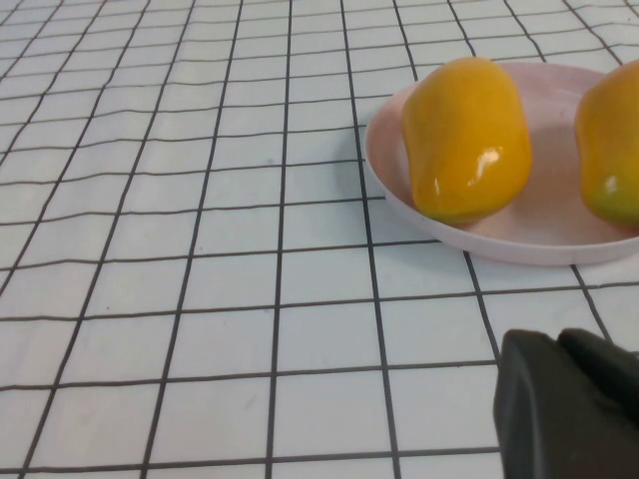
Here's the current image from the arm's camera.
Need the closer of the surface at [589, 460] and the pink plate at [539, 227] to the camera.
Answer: The surface at [589, 460].
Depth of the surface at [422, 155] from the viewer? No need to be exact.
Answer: 31 cm.
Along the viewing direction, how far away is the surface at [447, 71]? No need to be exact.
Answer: 33 cm.
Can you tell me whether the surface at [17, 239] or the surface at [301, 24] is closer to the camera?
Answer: The surface at [17, 239].
